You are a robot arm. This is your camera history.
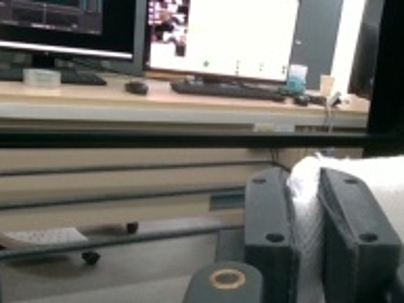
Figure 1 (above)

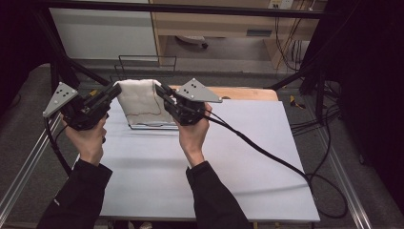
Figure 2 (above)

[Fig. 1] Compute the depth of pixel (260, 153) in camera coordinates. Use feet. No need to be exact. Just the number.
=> 6
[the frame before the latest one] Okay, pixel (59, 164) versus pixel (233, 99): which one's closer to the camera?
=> pixel (59, 164)
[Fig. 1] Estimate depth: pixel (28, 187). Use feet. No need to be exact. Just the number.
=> 5
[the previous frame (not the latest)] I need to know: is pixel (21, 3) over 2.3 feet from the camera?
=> yes
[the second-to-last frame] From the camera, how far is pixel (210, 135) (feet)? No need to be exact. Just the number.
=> 4
